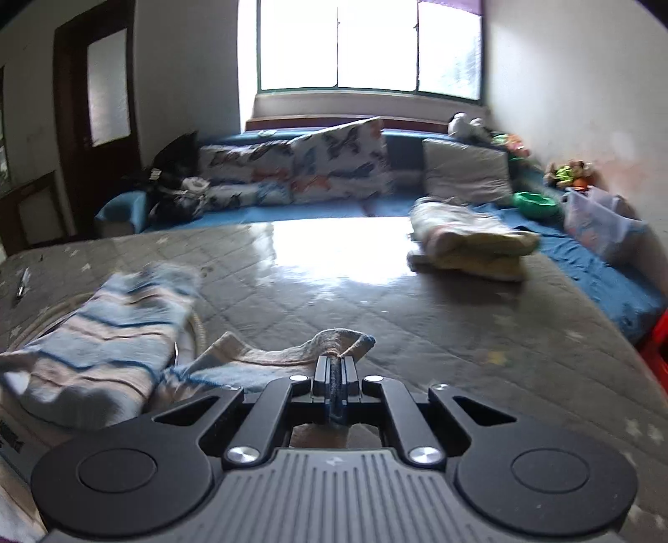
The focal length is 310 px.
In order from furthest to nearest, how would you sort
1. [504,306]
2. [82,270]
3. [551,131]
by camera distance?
[551,131] > [82,270] > [504,306]

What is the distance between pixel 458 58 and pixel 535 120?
103.2cm

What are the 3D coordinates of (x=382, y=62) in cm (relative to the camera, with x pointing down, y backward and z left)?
(-198.0, -214.9, -42.3)

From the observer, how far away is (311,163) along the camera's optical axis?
1688 mm

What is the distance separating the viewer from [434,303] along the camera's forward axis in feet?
1.038

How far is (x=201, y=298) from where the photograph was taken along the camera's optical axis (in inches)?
12.84

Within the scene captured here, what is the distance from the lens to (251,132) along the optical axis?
1832 millimetres

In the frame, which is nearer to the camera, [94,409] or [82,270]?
[94,409]

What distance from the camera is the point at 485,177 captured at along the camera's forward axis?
1714 mm

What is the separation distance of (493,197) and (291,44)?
207.7 cm

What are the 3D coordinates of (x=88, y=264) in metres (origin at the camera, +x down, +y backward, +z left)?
(-0.043, -0.403, 0.416)

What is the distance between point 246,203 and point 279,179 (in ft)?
0.823

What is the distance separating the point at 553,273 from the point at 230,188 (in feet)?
5.293

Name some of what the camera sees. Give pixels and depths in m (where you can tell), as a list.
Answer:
- window [368,46]
- green bowl [537,205]: 1.395 m
- folded blanket [472,247]: 0.348 m
- quilted grey mat [439,318]: 0.295 m

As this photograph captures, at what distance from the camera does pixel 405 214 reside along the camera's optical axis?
146.3 cm

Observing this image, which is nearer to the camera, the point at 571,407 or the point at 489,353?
the point at 571,407

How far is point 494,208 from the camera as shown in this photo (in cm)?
154.7

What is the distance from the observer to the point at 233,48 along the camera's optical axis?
146.9cm
